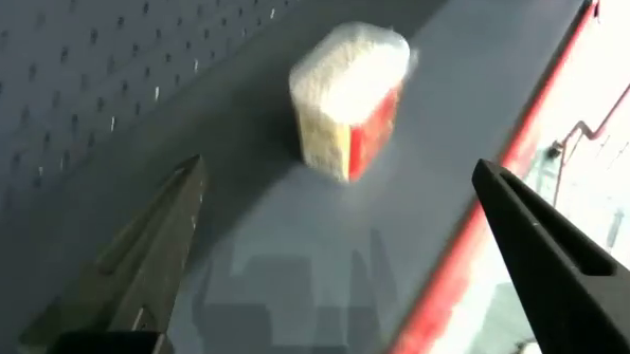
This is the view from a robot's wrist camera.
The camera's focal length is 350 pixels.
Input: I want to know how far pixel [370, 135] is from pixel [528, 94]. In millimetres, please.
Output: 188 mm.
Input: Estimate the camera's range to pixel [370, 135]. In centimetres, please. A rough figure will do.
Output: 24 cm.
